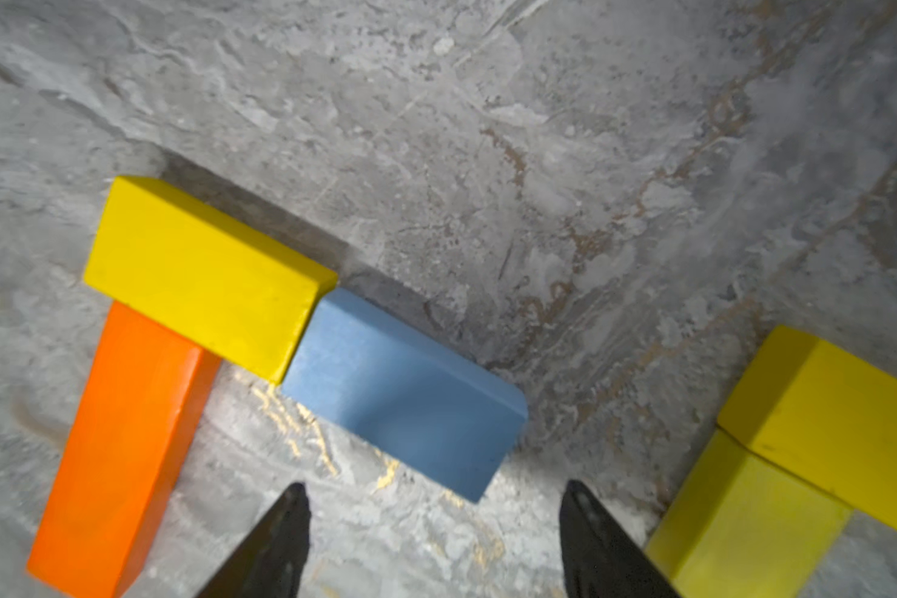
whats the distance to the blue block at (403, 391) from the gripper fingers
2.7 centimetres
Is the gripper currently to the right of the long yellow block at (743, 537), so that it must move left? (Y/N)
N
